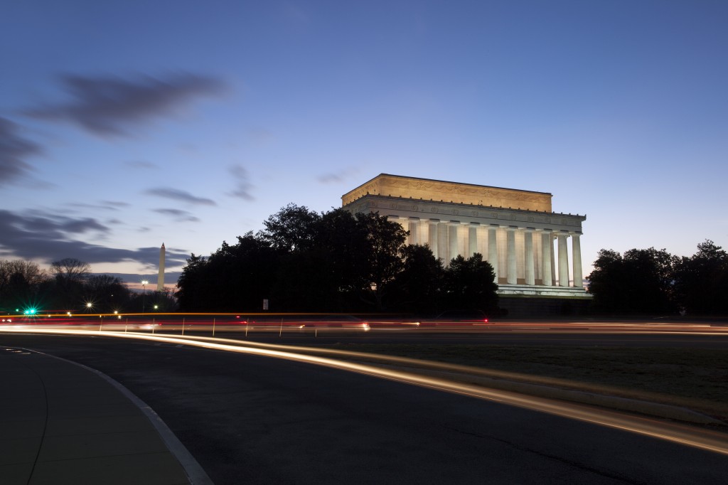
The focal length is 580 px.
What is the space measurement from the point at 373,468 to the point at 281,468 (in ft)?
3.66

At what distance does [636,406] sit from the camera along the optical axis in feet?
34.8

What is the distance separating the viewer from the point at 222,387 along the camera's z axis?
1388cm

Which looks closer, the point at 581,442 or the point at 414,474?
the point at 414,474

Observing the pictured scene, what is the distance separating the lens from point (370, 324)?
1813 inches

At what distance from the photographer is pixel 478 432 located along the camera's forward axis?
877 cm

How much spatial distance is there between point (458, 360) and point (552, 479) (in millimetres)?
11513

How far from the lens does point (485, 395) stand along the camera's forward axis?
1241 centimetres

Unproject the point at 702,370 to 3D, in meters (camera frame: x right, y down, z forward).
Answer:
(8.82, 3.32, 15.03)

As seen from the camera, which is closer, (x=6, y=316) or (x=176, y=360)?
(x=176, y=360)

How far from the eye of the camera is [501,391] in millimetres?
13102

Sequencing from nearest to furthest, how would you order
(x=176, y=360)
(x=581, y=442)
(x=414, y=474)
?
(x=414, y=474)
(x=581, y=442)
(x=176, y=360)

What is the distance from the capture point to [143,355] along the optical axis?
75.5 ft

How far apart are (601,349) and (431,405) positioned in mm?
12639

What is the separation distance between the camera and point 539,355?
19406mm

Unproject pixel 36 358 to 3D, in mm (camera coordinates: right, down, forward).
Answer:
(-11975, 4252, 21125)

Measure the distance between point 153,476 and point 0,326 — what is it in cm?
5800

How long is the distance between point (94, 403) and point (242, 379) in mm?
4632

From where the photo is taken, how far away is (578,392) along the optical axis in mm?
11781

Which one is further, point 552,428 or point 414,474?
point 552,428

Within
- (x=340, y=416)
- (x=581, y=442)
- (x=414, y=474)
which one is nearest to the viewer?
(x=414, y=474)

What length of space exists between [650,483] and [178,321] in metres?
54.8

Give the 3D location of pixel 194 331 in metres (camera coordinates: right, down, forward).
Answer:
(-12.80, 6.68, 43.59)
